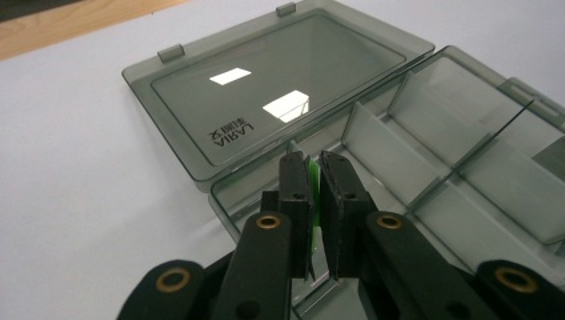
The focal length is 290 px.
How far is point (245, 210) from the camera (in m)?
0.171
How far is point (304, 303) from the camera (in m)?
0.147
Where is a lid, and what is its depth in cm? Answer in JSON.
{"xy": [280, 94], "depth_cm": 21.8}
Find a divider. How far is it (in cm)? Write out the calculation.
Pixel: (380, 156)
Edge pixels: (350, 127), (424, 188)
Size in the image = √((424 - 350)² + (188 - 127)²) = 96 px
Real size ≈ 5.6 cm
Depth = focal length · real size / size in the image = 290 · 5.6 / 96 = 16.9 cm
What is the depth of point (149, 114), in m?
0.197
